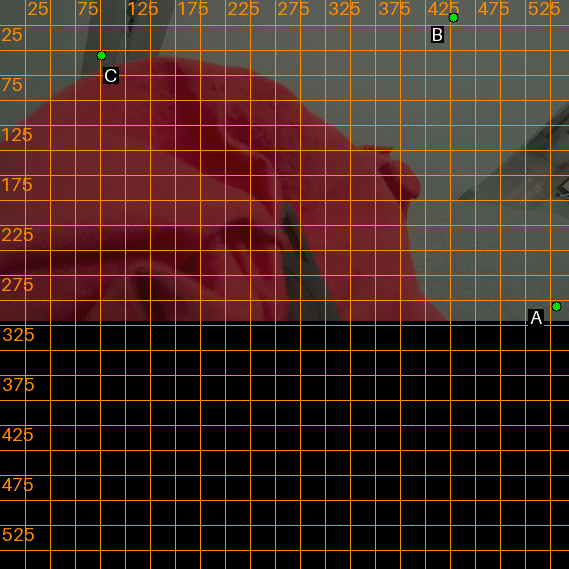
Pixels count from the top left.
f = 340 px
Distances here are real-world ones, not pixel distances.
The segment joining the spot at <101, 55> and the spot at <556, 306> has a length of 19.9 in.
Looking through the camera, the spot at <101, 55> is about 15.6 in away.
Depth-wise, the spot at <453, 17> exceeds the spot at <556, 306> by 12.7 in.
